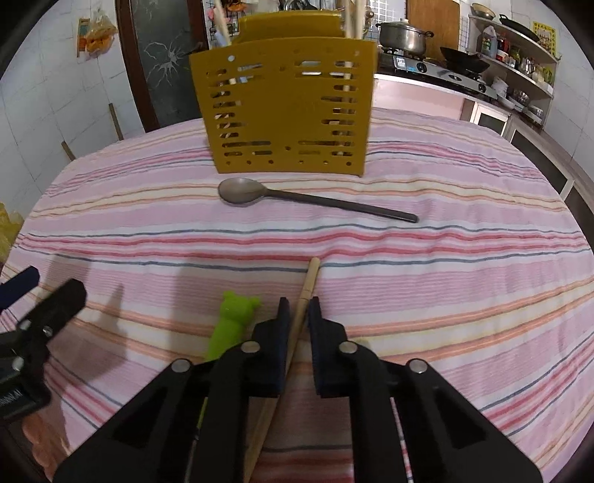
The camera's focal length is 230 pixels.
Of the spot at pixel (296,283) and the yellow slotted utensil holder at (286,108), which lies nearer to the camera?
the spot at pixel (296,283)
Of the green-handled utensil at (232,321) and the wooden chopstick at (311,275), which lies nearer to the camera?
the green-handled utensil
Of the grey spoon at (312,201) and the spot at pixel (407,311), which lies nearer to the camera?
the spot at pixel (407,311)
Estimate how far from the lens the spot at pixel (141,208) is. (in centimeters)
19.4cm
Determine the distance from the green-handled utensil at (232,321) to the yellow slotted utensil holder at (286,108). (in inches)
6.5in
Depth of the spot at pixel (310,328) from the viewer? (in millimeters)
97mm
